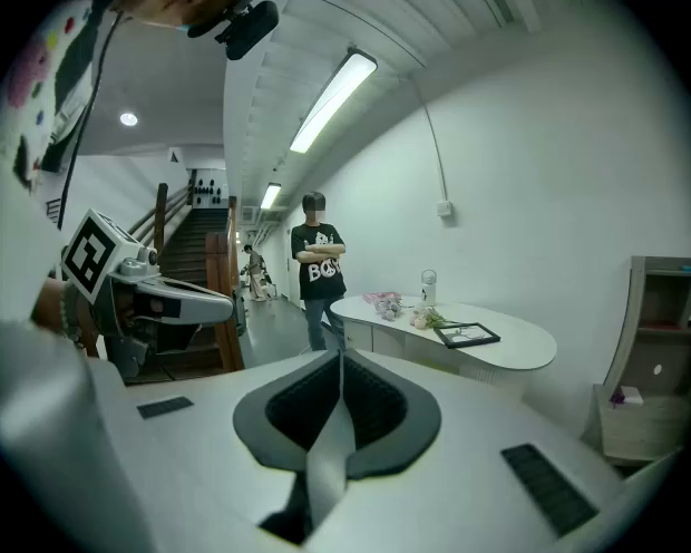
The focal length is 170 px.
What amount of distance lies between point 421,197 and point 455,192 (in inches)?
9.47

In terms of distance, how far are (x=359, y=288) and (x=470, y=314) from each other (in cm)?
116.6

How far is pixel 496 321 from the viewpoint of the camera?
579mm

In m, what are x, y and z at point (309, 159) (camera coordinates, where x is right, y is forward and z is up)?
(-0.567, 2.294, 1.824)

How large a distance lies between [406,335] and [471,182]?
0.900 metres

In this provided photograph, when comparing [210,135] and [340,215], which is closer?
[340,215]

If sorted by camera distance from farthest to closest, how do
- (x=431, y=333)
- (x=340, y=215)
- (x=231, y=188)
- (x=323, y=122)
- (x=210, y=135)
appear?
1. (x=210, y=135)
2. (x=231, y=188)
3. (x=340, y=215)
4. (x=323, y=122)
5. (x=431, y=333)

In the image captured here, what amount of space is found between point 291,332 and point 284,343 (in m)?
0.363

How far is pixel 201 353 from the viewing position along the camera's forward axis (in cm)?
122.7

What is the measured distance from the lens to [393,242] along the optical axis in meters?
1.309

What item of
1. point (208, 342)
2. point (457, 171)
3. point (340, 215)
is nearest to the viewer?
point (457, 171)

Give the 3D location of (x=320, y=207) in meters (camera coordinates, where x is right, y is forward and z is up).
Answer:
(-0.211, 1.350, 0.577)

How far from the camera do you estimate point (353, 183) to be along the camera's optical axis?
5.451 feet

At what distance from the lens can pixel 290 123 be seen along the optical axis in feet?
4.800

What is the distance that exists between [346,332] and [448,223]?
0.917m

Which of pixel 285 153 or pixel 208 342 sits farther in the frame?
pixel 285 153

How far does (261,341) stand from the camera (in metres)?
2.177

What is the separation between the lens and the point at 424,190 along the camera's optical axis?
1.013m

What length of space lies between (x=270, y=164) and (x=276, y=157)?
0.765 ft

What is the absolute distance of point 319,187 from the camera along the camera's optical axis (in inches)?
93.87

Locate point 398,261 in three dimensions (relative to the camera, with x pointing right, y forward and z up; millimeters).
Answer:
(416, 1292, 117)

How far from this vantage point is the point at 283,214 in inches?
170.87

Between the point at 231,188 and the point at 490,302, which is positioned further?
the point at 231,188
